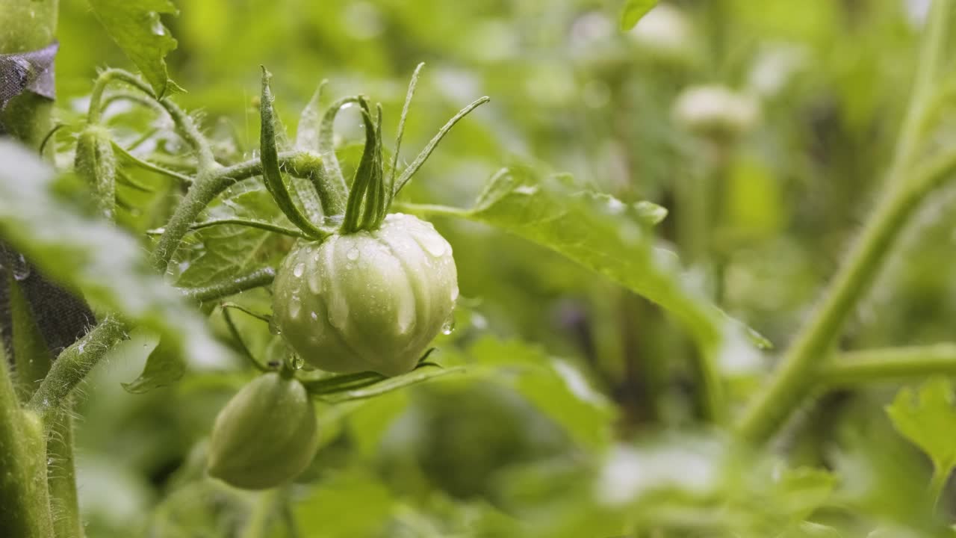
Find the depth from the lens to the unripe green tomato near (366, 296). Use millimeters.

305 millimeters

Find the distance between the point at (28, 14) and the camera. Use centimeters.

32.9 centimeters

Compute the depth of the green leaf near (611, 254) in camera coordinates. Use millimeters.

327 millimeters

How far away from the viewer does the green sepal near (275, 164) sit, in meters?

0.300 meters

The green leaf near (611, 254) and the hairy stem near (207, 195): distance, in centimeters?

9.0 centimeters

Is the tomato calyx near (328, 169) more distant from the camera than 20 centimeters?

yes

